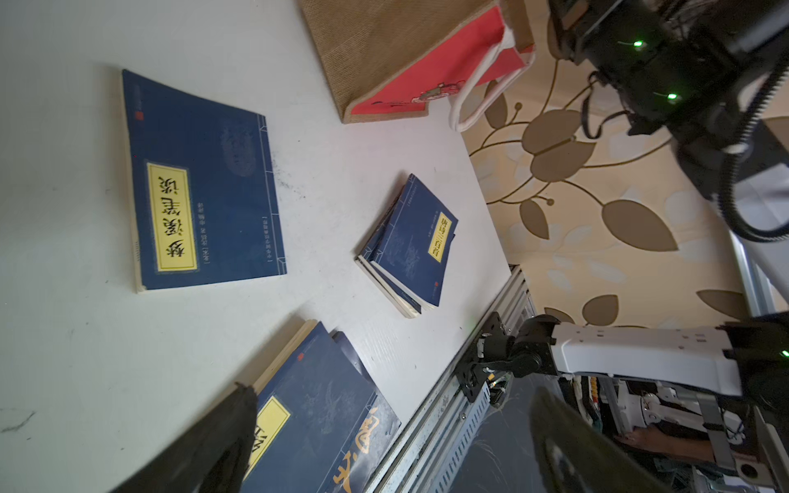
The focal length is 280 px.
**If the camera had to dodge the book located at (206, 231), which way should it dodge, right or left?**
right

**Suppose a robot must pull the book, not push it, so it lines up with the image centre. Which side of the book should the gripper hold, left or right?**
right

